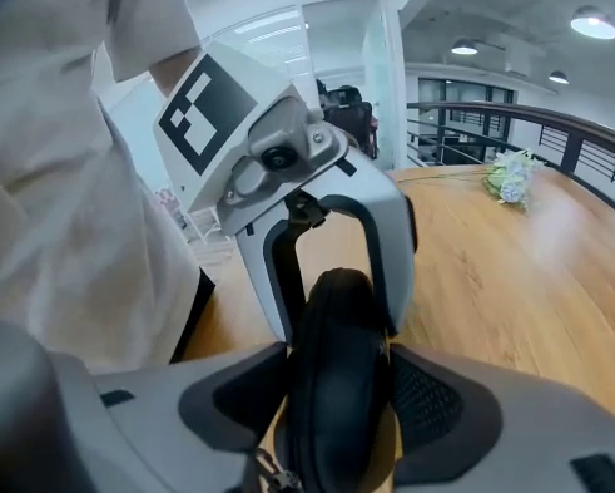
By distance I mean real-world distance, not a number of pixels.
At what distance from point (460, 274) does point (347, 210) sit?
17.8cm

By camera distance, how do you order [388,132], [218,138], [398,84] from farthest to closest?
[388,132], [398,84], [218,138]

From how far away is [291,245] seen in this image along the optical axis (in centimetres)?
15.0

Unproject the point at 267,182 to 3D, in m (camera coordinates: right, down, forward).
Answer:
(-0.025, -0.038, 0.112)

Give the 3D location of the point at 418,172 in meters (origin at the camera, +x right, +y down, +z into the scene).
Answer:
(0.278, -0.192, 0.412)

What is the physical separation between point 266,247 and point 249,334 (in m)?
0.12

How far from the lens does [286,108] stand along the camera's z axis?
0.277ft

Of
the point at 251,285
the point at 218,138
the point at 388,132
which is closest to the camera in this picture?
the point at 218,138

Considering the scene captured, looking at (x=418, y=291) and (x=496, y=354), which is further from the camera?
(x=418, y=291)

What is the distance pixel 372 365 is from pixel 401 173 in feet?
1.53

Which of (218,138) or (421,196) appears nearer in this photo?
(218,138)

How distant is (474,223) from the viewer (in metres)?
0.23

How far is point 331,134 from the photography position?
0.308 feet

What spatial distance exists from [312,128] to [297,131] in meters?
0.01

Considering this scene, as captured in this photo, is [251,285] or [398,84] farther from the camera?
[398,84]

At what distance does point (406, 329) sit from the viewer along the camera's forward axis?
0.16 meters

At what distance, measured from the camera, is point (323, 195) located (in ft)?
0.36

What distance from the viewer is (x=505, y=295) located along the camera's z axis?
5.35 inches

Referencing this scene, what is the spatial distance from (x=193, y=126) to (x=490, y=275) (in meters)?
0.30

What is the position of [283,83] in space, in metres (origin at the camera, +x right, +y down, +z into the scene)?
(-0.014, -0.080, 0.078)

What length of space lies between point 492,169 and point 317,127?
40.1cm

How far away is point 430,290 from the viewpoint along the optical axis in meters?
0.18

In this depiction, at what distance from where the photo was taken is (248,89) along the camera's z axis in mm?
81
